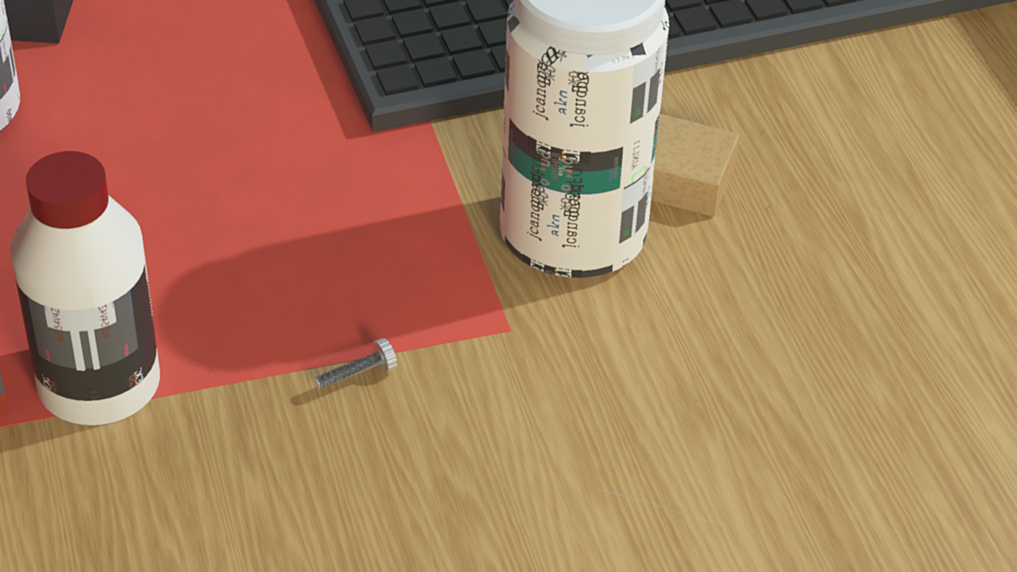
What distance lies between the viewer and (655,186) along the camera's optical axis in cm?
98.3

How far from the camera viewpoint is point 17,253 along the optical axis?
0.838 m

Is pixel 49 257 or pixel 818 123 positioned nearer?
pixel 49 257

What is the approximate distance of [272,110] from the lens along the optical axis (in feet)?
3.371

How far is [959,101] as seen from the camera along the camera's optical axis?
104.6 cm

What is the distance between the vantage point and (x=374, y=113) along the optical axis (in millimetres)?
1009

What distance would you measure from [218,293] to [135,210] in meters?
0.066

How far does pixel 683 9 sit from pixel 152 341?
1.087 feet

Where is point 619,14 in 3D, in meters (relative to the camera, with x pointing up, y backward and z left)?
(0.108, -0.857, -0.044)

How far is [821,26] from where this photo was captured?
1065mm

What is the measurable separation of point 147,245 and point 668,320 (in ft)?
0.767

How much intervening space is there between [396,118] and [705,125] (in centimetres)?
14.5

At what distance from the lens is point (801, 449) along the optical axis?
0.890 metres

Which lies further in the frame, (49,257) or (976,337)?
(976,337)

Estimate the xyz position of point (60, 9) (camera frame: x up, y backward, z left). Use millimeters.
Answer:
(135, -1054, 218)

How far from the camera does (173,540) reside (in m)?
0.849

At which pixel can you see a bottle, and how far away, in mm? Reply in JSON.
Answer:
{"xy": [84, 294], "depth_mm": 834}

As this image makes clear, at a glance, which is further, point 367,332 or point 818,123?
point 818,123
